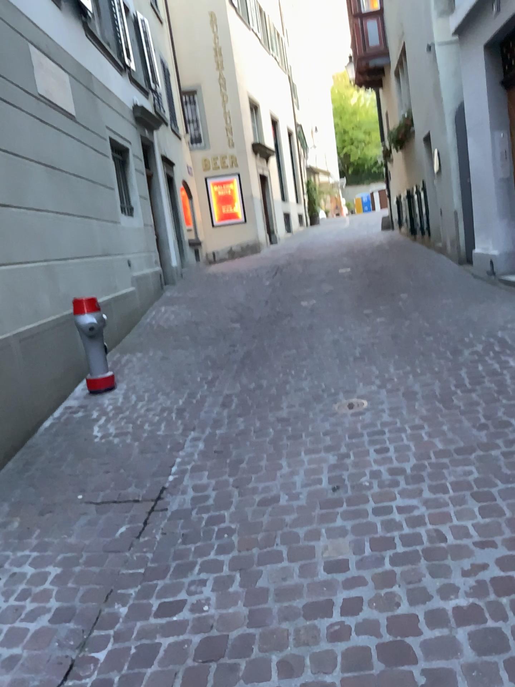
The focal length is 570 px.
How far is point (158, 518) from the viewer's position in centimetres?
261

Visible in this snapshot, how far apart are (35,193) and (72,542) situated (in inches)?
122

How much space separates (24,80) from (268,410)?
11.1 ft

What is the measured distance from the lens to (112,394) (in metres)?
4.46

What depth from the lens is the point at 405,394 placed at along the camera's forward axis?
352 cm

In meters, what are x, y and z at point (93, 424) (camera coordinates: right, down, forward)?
(-1.11, 0.60, 3.94)

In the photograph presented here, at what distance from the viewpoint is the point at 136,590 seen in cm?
214

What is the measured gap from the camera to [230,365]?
4707 mm

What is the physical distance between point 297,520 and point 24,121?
3.89m

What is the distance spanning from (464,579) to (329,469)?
98 cm

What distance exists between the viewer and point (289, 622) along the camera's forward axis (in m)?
1.80

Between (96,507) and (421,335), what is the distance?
9.23 ft

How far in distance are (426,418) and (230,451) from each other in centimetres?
108

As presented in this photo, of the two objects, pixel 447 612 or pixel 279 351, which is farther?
pixel 279 351

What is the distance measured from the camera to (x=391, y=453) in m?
2.78

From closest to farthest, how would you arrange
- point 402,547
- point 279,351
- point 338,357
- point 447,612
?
point 447,612 < point 402,547 < point 338,357 < point 279,351

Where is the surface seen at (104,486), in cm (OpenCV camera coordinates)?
(-80, 79, 303)

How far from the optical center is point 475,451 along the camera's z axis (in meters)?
2.64

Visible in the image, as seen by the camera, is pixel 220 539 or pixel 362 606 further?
pixel 220 539

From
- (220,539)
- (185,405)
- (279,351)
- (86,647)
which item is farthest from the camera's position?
(279,351)

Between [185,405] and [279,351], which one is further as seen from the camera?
[279,351]

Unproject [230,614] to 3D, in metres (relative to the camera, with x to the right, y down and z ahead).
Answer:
(-0.08, 0.93, 1.91)

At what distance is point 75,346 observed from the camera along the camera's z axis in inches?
191
